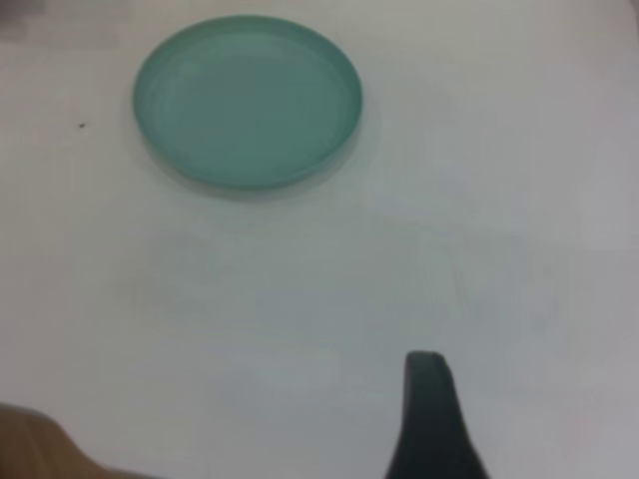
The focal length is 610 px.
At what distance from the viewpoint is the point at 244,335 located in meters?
0.450

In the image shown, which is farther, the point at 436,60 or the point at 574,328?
the point at 436,60

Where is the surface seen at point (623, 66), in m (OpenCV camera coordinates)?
(0.315, -0.182, 0.625)

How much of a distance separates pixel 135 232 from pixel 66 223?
0.055 m

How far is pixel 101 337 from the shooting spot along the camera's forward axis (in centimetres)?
44.3

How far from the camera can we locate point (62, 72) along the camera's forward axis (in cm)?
57.1

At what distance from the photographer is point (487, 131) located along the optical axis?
0.568 m

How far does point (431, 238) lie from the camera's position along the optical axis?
50.4cm

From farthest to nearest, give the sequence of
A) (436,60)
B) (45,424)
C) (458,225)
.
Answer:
(436,60) → (458,225) → (45,424)

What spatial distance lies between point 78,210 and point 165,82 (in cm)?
15.0

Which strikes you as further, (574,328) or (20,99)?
(20,99)

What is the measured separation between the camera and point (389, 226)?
20.01 inches

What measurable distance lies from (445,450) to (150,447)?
357 millimetres

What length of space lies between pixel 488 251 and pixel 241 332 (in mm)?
212

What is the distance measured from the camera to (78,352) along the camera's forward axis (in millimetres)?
436

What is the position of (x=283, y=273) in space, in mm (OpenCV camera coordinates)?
(-24, 23, 479)

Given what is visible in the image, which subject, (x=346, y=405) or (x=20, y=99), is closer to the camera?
(x=346, y=405)

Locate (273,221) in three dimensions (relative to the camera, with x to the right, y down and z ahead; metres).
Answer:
(-0.034, -0.020, 0.503)

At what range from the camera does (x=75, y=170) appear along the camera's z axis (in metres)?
0.516

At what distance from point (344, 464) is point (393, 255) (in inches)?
6.62

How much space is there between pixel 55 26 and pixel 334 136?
0.301 m

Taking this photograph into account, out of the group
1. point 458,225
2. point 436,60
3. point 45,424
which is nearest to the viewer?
point 45,424

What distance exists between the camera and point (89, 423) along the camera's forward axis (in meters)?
0.412
